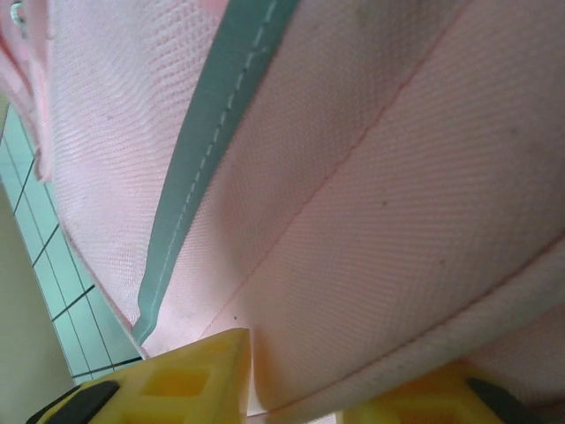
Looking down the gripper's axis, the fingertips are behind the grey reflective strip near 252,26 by 2.0 centimetres.
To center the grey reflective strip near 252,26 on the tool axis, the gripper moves 0.9 centimetres left and 7.5 centimetres up.
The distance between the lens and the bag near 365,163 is 6.9 centimetres.
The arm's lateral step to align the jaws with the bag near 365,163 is 1.5 centimetres right.
